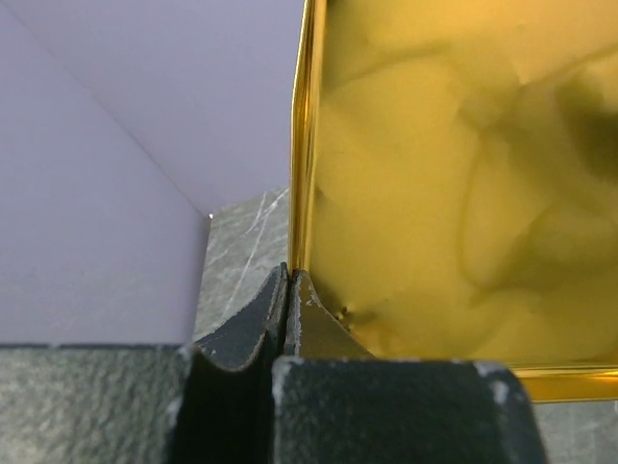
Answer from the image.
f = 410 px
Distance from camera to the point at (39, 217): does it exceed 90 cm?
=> Nope
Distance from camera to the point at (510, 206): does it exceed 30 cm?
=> Nope
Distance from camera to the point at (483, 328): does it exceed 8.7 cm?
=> Yep
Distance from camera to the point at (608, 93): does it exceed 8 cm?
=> Yep
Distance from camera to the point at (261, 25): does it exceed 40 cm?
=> Yep
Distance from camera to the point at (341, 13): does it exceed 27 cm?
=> Nope
